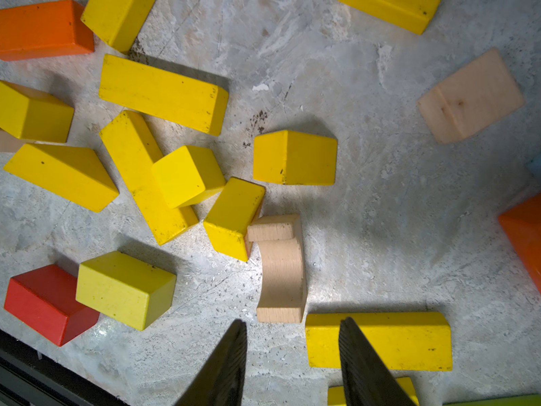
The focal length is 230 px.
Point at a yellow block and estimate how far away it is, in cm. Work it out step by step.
Location: (170, 96)
Endpoints: (101, 77), (224, 113)
Apparent size = sqrt((224 - 101)**2 + (113 - 77)**2) = 128 px
Actual size ~ 9.1 cm
Distance from the camera = focal length * actual size / apparent size = 230 * 9.1 / 128 = 16.4 cm
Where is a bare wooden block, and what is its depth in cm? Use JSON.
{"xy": [476, 96], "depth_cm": 11.2}
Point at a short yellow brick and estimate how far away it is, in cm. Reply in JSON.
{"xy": [233, 213], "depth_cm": 15.1}
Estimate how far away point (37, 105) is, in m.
0.161
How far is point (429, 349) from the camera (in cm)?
14.5
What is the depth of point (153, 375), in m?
0.201
